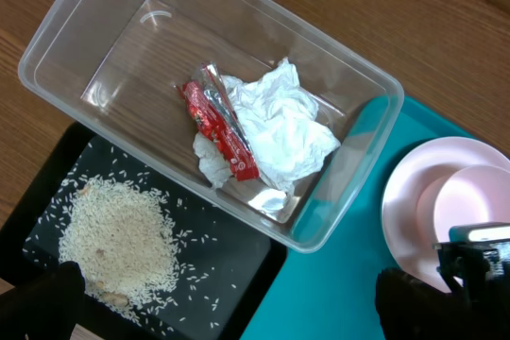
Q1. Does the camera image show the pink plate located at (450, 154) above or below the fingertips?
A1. Above

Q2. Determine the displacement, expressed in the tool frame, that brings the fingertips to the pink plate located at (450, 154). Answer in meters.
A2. Right by 0.268 m, then down by 0.074 m, then forward by 0.275 m

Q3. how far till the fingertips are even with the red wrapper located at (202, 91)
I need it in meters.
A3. Approx. 0.256 m

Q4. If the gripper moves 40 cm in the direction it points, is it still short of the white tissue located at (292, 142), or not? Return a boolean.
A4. False

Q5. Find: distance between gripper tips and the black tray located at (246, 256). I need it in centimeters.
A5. Approx. 27.6 cm

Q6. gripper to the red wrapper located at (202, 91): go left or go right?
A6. Left

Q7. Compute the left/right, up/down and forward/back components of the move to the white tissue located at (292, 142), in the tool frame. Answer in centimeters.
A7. Right by 6.8 cm, then down by 5.2 cm, then forward by 25.6 cm

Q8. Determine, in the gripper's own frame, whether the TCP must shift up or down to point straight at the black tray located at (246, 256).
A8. Down

